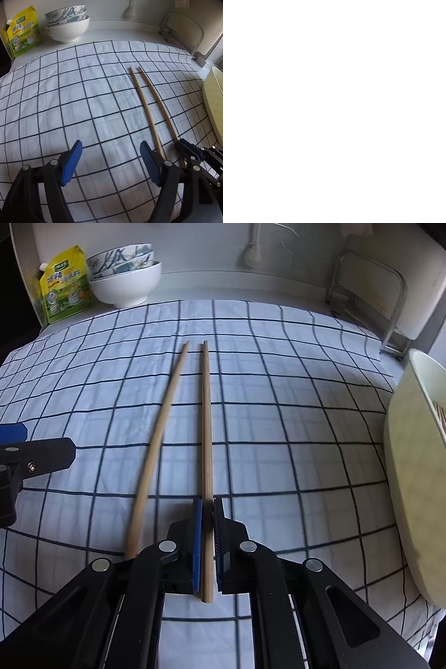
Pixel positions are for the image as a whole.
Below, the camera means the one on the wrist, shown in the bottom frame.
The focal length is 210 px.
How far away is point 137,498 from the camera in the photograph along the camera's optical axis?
4.90 inches

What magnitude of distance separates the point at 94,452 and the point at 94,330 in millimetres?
219

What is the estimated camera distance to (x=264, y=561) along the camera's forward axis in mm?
67

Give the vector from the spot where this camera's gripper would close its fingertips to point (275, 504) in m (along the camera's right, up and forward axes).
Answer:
(0.043, 0.006, 0.003)

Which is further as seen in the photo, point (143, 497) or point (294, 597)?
point (143, 497)

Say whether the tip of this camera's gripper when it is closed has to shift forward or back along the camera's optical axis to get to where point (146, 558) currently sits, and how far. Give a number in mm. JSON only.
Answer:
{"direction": "back", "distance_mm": 63}

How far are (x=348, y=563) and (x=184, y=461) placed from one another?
0.448 feet

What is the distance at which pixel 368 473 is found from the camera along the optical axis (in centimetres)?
14.6

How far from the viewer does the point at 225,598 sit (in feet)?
0.319

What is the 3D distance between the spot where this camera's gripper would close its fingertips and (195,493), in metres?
0.015

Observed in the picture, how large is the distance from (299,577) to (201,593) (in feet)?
0.208

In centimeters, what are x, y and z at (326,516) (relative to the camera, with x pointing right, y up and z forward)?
(7.2, -4.7, 12.7)

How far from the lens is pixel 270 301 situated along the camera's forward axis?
331 millimetres

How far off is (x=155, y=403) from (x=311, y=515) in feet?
0.479

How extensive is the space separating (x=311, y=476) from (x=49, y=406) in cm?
25.6

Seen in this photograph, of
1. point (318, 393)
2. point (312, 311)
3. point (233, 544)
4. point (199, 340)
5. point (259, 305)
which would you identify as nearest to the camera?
point (233, 544)

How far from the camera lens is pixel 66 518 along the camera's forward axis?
0.363ft

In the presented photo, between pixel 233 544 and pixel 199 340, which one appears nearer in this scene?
pixel 233 544

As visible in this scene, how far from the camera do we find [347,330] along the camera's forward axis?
0.793ft

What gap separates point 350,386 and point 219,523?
0.208m

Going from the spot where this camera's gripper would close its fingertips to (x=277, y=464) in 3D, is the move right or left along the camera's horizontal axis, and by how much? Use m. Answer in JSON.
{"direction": "right", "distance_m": 0.048}

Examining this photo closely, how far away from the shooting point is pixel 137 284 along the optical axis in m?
0.251

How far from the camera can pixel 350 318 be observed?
12.59 inches

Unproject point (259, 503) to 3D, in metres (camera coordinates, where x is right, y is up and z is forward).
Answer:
(0.024, -0.036, 0.130)

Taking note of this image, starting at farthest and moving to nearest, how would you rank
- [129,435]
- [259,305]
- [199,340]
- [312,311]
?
[312,311] → [259,305] → [199,340] → [129,435]

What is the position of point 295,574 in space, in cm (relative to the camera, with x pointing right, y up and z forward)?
(2.9, -4.8, 6.6)
